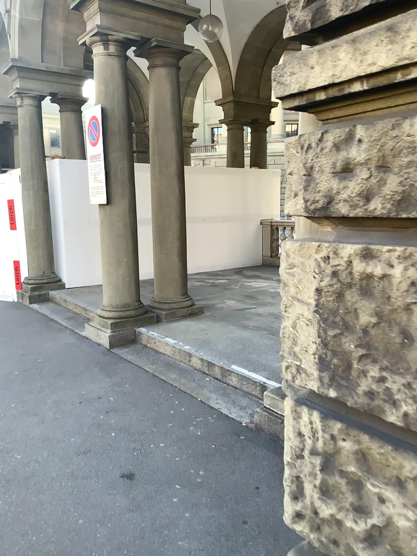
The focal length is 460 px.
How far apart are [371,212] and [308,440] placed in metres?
0.73

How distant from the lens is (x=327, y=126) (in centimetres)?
129

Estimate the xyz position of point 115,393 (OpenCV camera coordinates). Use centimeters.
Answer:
(-76, 99, 377)

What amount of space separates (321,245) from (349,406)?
1.51 feet

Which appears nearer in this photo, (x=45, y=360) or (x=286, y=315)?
(x=286, y=315)

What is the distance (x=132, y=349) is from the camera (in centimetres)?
491

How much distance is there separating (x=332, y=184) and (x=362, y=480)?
32.2 inches

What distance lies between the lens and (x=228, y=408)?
11.2ft

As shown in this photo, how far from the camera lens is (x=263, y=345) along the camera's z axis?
425 cm

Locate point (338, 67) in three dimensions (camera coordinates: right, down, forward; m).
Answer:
(0.33, -0.52, 1.16)

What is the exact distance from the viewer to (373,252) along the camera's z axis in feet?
3.82

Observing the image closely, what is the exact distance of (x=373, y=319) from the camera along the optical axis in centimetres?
120

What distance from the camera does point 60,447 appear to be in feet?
9.59

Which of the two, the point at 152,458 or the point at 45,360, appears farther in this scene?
the point at 45,360

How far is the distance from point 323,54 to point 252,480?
216cm

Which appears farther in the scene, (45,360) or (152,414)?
(45,360)

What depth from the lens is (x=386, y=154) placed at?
1.11 metres

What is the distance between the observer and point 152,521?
2.21 m

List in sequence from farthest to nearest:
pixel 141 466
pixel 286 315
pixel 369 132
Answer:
pixel 141 466
pixel 286 315
pixel 369 132

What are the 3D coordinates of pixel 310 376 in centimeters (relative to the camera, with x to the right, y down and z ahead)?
(31, 31, 139)

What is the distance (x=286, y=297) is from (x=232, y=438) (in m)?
1.87

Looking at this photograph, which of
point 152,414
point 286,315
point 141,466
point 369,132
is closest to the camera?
point 369,132

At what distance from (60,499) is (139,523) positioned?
0.48 meters
